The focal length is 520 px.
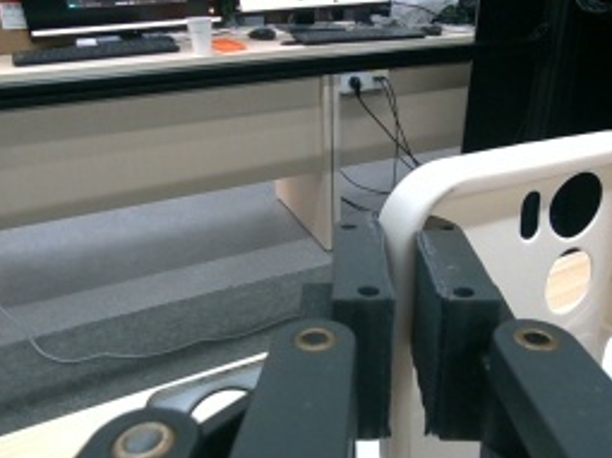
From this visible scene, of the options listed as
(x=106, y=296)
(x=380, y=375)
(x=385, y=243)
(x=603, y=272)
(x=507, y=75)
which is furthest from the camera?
(x=106, y=296)

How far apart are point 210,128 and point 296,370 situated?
1.625m

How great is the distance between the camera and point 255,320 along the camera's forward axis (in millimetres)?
1663

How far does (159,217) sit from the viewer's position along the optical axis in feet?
7.711

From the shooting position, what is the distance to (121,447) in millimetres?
57

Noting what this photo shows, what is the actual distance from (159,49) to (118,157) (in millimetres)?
343

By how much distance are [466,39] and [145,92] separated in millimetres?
860

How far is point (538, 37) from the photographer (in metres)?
1.340

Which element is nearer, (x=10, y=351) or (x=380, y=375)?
(x=380, y=375)

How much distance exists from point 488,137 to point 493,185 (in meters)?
1.538

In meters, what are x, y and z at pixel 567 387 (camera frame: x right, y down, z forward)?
(0.030, 0.018, 0.058)

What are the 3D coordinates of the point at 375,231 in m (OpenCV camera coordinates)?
(0.014, 0.000, 0.106)

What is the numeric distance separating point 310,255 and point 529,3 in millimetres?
1121

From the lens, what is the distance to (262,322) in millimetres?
1653

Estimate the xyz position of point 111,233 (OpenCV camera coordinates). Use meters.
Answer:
(-0.802, 0.019, 2.238)

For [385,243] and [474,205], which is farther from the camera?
[474,205]

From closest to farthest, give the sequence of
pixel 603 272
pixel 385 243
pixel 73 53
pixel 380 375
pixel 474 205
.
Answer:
pixel 380 375
pixel 385 243
pixel 474 205
pixel 603 272
pixel 73 53

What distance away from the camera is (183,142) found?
1.623m

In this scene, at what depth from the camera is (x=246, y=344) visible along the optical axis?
157.4cm

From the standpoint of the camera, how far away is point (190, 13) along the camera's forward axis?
5.905 ft

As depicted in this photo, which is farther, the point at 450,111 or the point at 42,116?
the point at 450,111

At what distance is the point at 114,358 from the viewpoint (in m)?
1.552

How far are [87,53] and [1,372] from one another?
0.941 m
